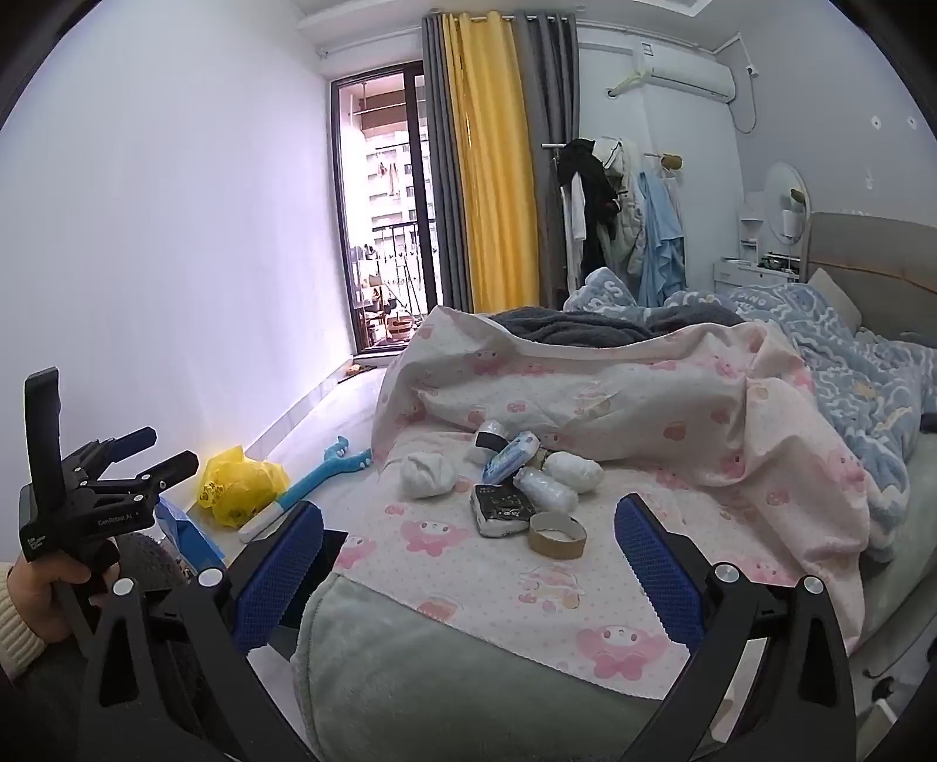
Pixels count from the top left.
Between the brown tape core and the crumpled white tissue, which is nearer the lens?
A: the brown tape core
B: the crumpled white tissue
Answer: A
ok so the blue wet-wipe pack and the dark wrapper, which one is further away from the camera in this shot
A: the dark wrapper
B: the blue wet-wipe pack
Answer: B
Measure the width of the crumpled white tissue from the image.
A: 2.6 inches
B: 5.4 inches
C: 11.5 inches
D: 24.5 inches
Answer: A
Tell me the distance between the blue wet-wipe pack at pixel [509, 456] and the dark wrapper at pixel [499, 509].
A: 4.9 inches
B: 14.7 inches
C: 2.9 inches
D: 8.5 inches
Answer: C
